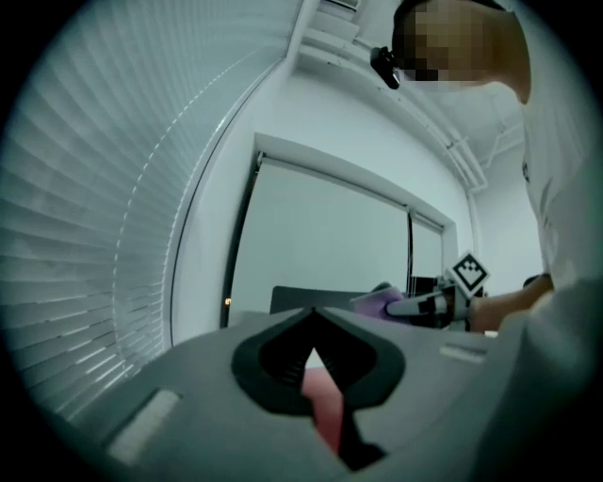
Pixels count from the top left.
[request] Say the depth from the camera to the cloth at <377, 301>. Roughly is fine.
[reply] about 242 millimeters
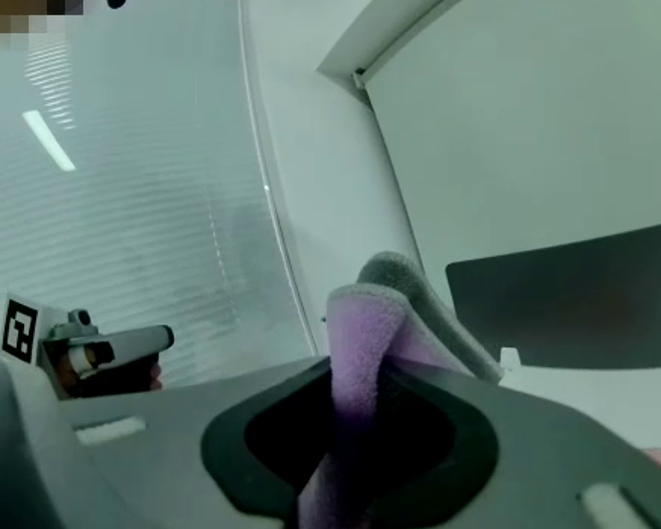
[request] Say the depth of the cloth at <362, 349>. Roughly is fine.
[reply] about 88 millimeters
